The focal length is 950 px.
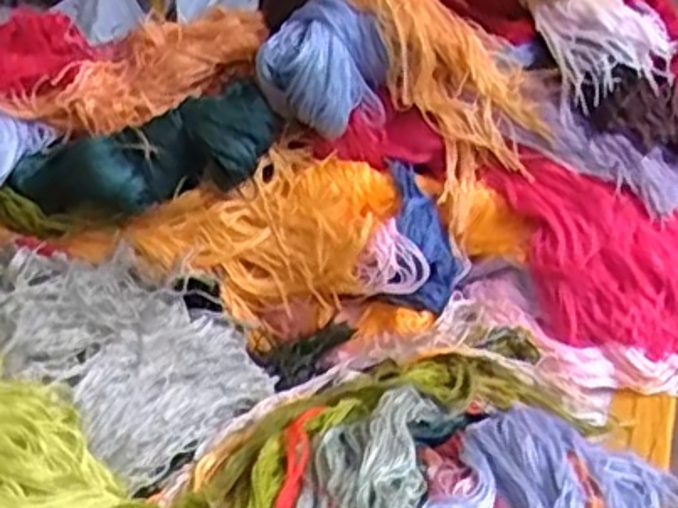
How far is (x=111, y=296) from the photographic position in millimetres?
659

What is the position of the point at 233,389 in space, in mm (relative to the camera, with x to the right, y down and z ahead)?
(-70, 89, 631)

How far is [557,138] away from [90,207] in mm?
359

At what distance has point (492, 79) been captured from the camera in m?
0.731

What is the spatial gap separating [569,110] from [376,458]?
0.341 meters

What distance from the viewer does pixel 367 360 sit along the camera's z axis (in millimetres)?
642

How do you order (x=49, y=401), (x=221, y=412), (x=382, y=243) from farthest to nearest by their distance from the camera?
(x=382, y=243)
(x=221, y=412)
(x=49, y=401)

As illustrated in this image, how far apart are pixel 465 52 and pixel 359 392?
11.28 inches

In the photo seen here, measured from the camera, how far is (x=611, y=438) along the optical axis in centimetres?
61.1

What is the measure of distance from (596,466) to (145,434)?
0.266 m

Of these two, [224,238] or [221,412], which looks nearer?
[221,412]

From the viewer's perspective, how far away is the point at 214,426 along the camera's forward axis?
612 mm

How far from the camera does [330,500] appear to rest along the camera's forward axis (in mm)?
510

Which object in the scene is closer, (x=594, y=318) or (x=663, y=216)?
(x=594, y=318)

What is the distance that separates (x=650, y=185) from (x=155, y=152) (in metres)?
0.380

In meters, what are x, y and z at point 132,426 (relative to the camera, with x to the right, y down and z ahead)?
(-0.124, 0.104, 0.577)

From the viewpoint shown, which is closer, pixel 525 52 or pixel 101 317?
pixel 101 317

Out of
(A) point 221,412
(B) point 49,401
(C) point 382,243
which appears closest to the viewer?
(B) point 49,401

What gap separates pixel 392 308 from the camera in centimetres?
70.1

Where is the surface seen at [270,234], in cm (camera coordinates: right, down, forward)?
(-5.1, -1.4, 70.9)

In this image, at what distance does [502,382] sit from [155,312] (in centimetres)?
24.3

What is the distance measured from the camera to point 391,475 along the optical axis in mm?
514

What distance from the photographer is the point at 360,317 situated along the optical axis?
71.0 centimetres
